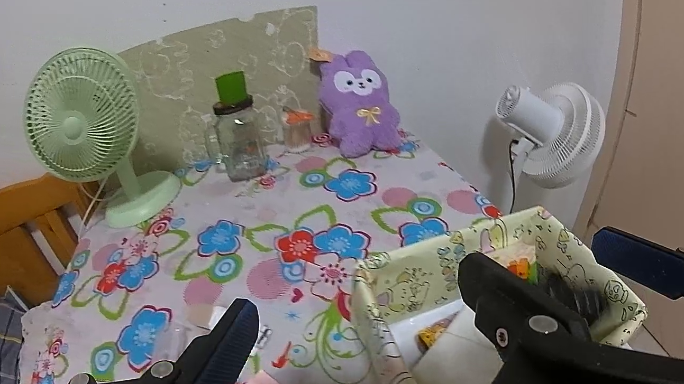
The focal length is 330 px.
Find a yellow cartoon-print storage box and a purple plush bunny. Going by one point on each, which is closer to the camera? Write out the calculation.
Yellow cartoon-print storage box: pixel (403, 282), depth ≈ 26.2 cm
Purple plush bunny: pixel (354, 89), depth ≈ 56.5 cm
Depths: 26.2 < 56.5
Closer: yellow cartoon-print storage box
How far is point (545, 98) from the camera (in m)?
0.732
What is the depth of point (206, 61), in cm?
52.1
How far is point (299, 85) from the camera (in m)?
0.622
